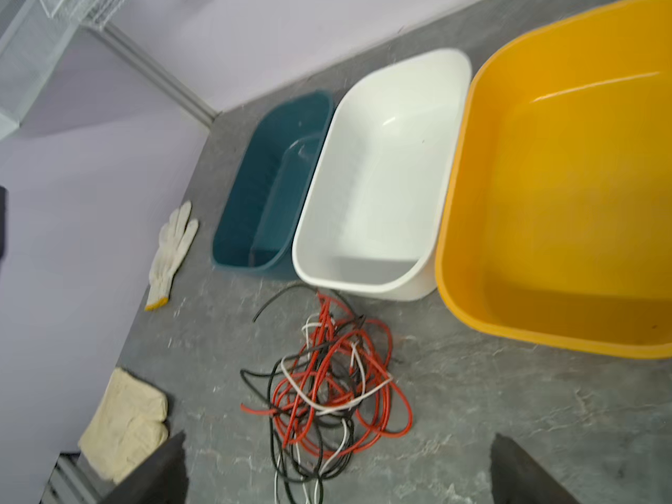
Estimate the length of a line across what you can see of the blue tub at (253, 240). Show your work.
Physical size: about 23.7 cm
Edge pixels: (252, 272), (289, 101)
Apparent size = sqrt((289 - 252)^2 + (272 - 101)^2) = 175 px
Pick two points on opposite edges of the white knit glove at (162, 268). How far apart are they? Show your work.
Physical size: about 21.5 cm
Edge pixels: (145, 310), (190, 202)
Apparent size = sqrt((190 - 145)^2 + (310 - 202)^2) = 117 px
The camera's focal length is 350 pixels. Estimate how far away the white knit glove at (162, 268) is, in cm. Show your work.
Distance from the camera = focal length * physical size / apparent size = 350 * 21.5 / 117 = 64.3 cm
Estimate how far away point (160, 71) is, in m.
0.776
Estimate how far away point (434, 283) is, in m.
0.315
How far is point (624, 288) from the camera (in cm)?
24.6
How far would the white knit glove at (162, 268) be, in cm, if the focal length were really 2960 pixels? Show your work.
Distance from the camera = focal length * physical size / apparent size = 2960 * 21.5 / 117 = 543.9 cm
